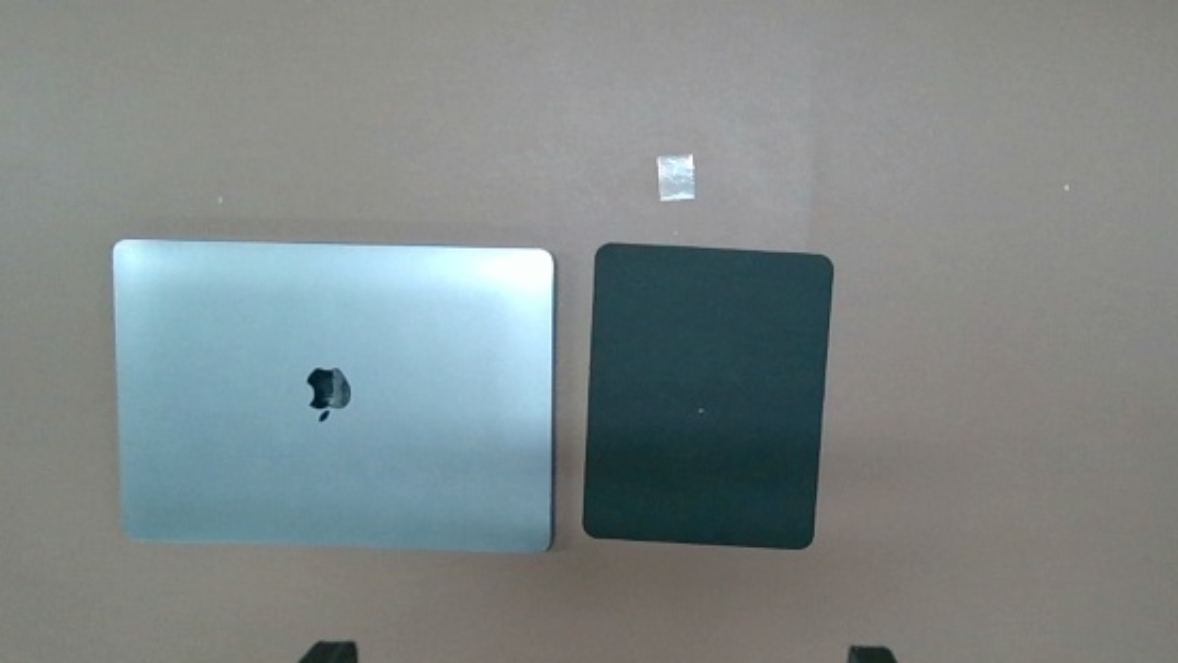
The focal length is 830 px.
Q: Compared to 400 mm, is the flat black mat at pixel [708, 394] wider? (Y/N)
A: N.
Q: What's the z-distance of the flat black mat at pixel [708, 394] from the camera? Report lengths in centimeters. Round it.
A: About 57 cm.
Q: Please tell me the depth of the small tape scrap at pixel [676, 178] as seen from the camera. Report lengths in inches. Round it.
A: About 22 in.
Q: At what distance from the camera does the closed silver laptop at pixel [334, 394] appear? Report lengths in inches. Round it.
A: About 23 in.
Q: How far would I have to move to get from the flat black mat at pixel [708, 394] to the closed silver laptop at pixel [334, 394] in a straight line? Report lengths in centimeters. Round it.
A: About 26 cm.
